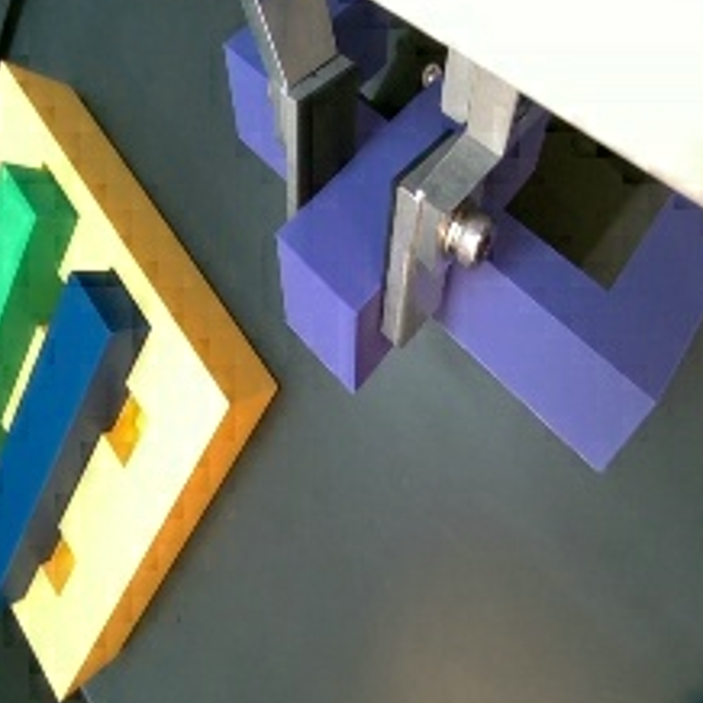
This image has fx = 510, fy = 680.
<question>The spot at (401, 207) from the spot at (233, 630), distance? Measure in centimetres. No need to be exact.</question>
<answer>Roughly 29 cm in a straight line.</answer>
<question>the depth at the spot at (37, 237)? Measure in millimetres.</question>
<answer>Looks like 279 mm.</answer>
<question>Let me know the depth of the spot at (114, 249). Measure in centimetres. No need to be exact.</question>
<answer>That's 29 cm.</answer>
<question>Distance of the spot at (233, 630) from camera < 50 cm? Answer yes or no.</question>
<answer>yes</answer>
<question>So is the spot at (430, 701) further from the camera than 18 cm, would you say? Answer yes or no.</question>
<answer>yes</answer>
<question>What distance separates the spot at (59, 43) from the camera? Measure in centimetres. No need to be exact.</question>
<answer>Roughly 36 cm from the viewpoint.</answer>
